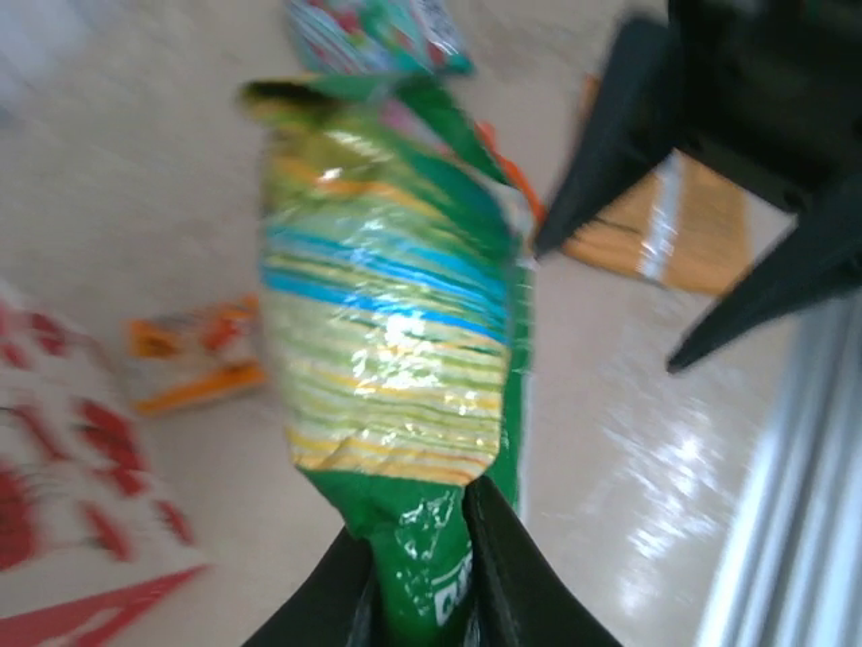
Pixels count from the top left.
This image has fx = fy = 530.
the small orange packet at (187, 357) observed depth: 38.8 cm
